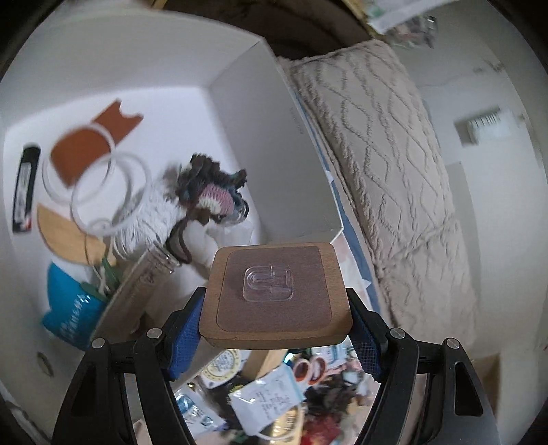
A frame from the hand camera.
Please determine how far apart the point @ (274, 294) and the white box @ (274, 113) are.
20 cm
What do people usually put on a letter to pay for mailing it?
A postage stamp
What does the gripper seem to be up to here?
It seems to be picking up or moving a brown object beside a white bin of assorted items.
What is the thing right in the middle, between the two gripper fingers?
It's a brown, rounded-rectangular object with a small oval marking on its top.
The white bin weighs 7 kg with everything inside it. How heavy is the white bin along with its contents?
The white bin and its contents weigh 7 kg.
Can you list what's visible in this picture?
There's a white bin holding white rings, a blue packet, a small dark plush-looking figure and other odds and ends, plus a brown object by the gripper, colourful small items below and a pale quilted fabric on the right.
